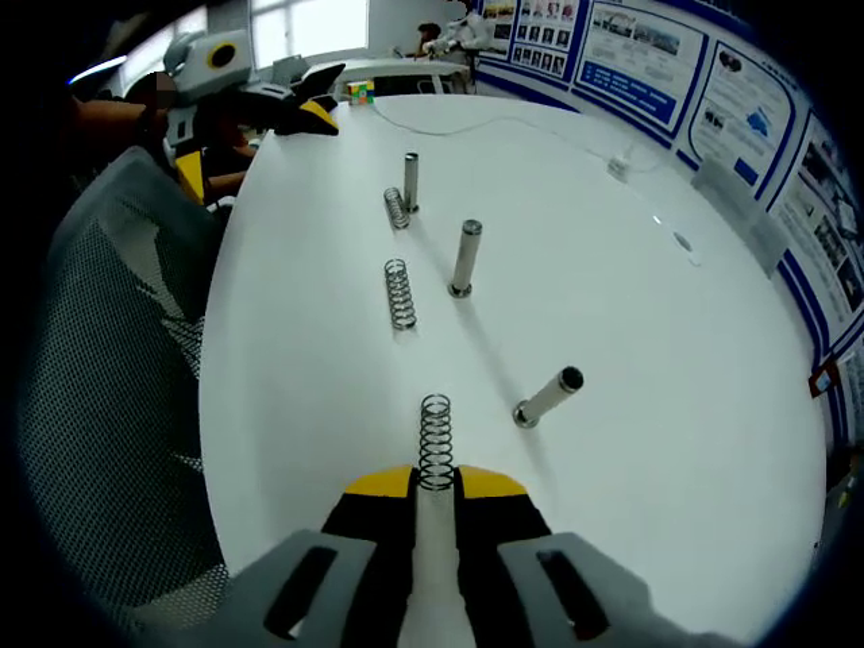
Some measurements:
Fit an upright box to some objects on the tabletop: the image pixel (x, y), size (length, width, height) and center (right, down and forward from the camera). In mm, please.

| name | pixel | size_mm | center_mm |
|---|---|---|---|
| silver metal rod | [570, 380] | [13, 11, 58] | [56, 39, 131] |
| silver metal rod | [461, 286] | [14, 10, 58] | [22, -39, 179] |

